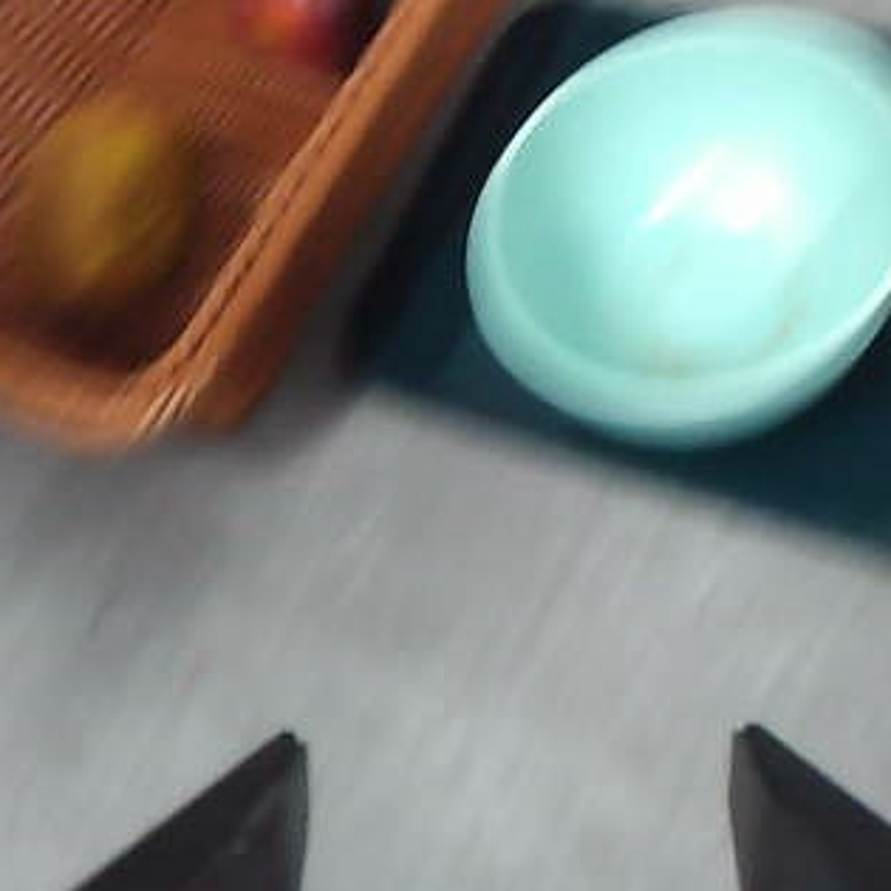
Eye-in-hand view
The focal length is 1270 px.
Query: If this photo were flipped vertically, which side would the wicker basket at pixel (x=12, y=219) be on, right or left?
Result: left
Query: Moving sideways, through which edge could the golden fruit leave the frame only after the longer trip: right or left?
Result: right
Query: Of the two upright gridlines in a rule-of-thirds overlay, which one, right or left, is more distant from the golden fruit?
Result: right
